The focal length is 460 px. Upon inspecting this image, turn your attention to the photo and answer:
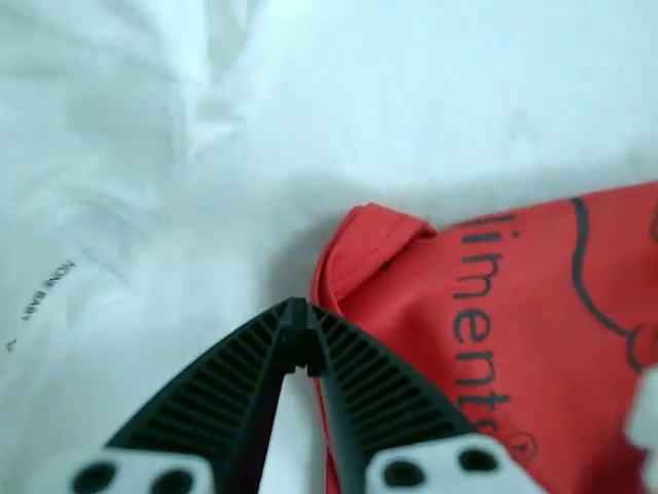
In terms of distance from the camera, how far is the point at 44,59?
0.439 feet

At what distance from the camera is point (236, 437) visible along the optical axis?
3.28 inches

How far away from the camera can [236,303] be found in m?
0.17

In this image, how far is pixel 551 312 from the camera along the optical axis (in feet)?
0.49

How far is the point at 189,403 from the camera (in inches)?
3.59

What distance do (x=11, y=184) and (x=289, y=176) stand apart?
8.6 centimetres

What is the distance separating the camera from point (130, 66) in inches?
5.21

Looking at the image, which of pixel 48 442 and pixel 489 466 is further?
pixel 48 442

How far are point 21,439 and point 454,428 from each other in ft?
0.58

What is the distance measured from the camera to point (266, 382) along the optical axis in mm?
102

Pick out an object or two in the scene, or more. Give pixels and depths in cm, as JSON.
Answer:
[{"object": "white shirt", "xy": [104, 205], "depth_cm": 14.9}]

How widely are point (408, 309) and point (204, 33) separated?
10.2 centimetres

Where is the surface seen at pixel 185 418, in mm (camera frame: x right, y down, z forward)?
(-27, 32, 87)

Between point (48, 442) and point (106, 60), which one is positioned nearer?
point (106, 60)

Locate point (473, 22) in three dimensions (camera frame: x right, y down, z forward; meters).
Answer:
(0.045, -0.071, 0.146)

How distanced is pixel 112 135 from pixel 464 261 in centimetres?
11.6

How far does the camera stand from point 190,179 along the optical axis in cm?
15.8

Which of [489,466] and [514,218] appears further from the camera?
[514,218]
